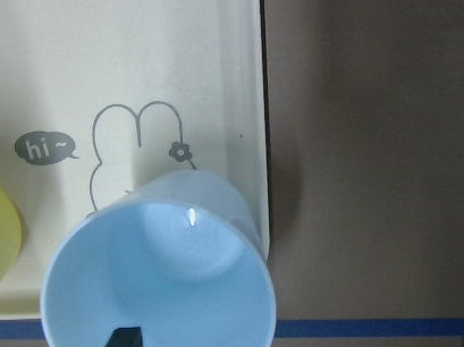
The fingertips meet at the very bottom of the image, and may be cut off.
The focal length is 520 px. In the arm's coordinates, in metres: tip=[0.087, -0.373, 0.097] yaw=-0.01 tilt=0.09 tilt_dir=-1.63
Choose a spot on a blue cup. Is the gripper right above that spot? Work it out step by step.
Blue cup: at (167, 261)
Where the gripper would land: (293, 229)
Offset right in the image: about -0.060 m
Offset up in the image: about -0.011 m
Image right, in the arm's axes = (cos(yaw), sin(yaw)) = (cos(-0.01), sin(-0.01)) = (1.000, -0.010)
Image up, in the arm's axes = (-sin(yaw), cos(yaw)) = (0.010, 1.000)
Move = offset right * image right + offset up * image up = -0.060 * (1.000, -0.010) + (-0.011) * (0.010, 1.000) = (-0.060, -0.010) m
Goal = tip + move = (0.087, -0.373) + (-0.060, -0.010) = (0.027, -0.383) m
Length of the move = sqrt((-0.060)^2 + (-0.010)^2) = 0.061 m
Lined up (within 0.02 m)? 0.061 >= 0.02, so no
